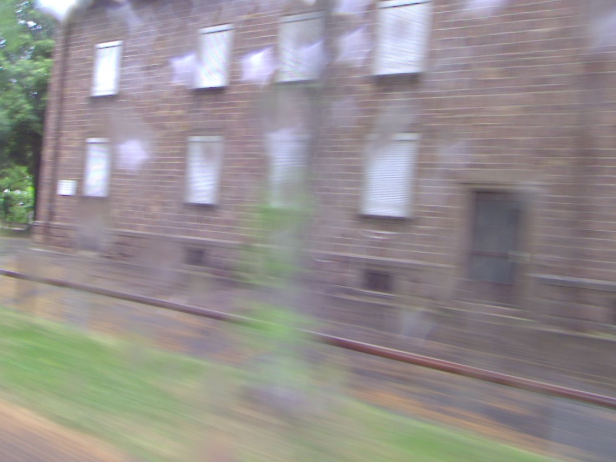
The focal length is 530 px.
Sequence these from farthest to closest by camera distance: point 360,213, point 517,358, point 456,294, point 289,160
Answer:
point 289,160, point 360,213, point 456,294, point 517,358

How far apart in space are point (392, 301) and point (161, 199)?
296 inches

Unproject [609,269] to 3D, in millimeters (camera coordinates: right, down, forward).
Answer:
(5759, 731, 11298)

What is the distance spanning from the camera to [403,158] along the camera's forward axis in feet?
42.7

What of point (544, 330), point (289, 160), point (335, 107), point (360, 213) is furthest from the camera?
point (289, 160)

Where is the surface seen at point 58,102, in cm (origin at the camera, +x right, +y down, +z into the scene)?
(-884, -441, 1796)

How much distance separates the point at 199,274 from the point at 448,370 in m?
9.47

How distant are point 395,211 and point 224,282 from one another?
4.74 meters

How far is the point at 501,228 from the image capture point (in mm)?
12246

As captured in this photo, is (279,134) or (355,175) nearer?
(355,175)

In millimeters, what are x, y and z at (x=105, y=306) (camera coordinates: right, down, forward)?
(-3171, 1143, 7990)

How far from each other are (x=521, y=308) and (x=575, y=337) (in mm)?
1142

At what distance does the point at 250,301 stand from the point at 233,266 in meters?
4.16

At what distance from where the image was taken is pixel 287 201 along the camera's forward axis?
14.2 metres

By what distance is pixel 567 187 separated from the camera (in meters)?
11.7

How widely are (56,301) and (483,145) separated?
933 cm

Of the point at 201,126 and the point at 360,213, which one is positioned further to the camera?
the point at 201,126

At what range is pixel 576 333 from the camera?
11.2m

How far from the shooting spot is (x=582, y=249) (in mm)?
11425

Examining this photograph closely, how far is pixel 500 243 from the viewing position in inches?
482

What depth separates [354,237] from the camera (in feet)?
43.9

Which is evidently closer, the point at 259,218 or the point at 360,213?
the point at 360,213

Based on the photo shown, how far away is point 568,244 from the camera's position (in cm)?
1160
